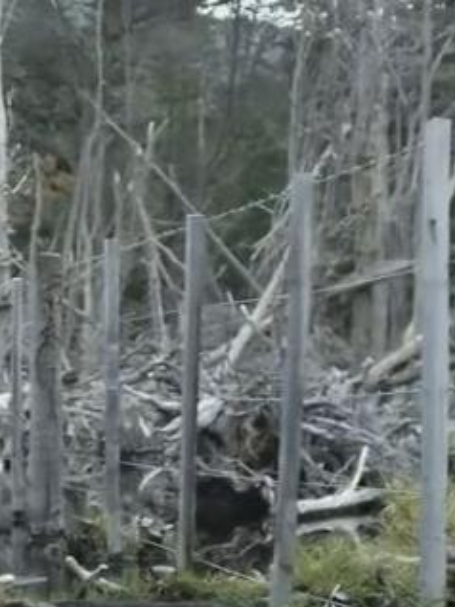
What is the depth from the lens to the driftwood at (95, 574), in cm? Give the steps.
Edge pixels: (63, 558), (125, 588)
Physical span parallel to the image plane: about 35.9 cm
Span in pixels = sqrt((125 - 63)^2 + (588 - 558)^2) = 69 px
Focal length: about 1540 px
Distance from the camera = focal length * physical span / span in pixels = 1540 * 35.9 / 69 = 801.2 cm
